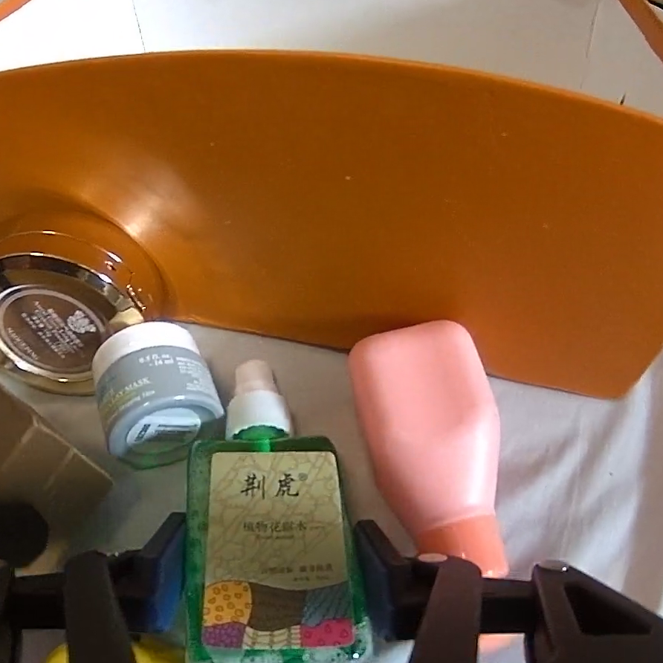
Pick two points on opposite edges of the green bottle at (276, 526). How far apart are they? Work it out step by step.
True size: about 3.9 cm
Edges: (187, 530), (350, 524)
Size in the image = sqrt((350 - 187)^2 + (530 - 524)^2) = 163 px
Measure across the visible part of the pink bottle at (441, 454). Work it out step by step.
True size: about 3.9 cm
Edges: (373, 470), (500, 441)
Size in the image = sqrt((500 - 373)^2 + (470 - 441)^2) = 130 px
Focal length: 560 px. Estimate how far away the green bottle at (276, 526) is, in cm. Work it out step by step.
Distance = focal length * true size / size in the image = 560 * 3.9 / 163 = 13.4 cm
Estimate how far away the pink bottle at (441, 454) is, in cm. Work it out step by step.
Distance = focal length * true size / size in the image = 560 * 3.9 / 130 = 16.8 cm
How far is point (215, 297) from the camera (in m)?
0.204
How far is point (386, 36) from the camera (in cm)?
28.2
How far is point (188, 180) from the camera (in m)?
0.157
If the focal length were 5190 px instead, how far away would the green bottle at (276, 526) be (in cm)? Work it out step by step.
Distance = focal length * true size / size in the image = 5190 * 3.9 / 163 = 124.2 cm
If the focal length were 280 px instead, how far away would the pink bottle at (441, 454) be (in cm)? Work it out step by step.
Distance = focal length * true size / size in the image = 280 * 3.9 / 130 = 8.4 cm
